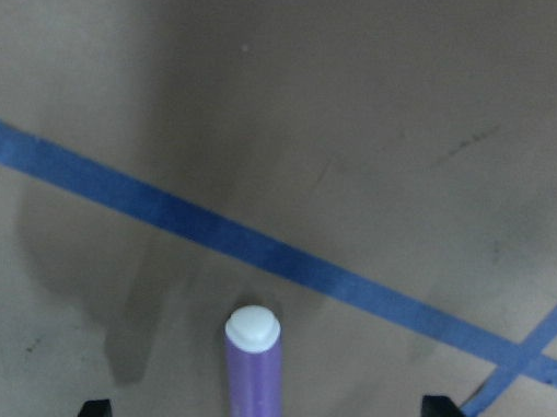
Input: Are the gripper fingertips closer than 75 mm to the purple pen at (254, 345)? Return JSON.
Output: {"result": true}
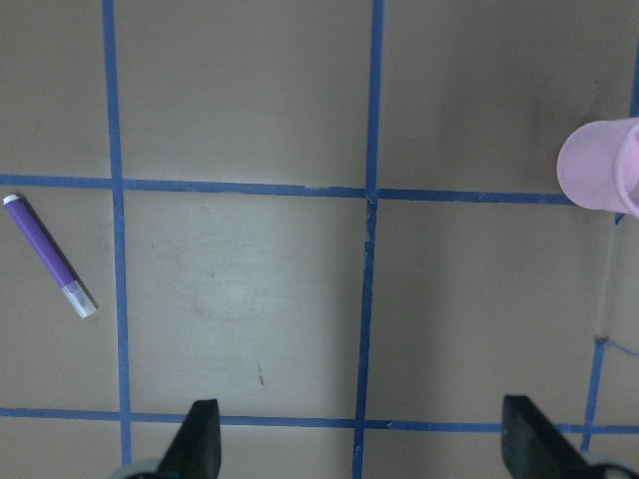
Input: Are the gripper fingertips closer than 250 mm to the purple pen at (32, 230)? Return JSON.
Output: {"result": false}
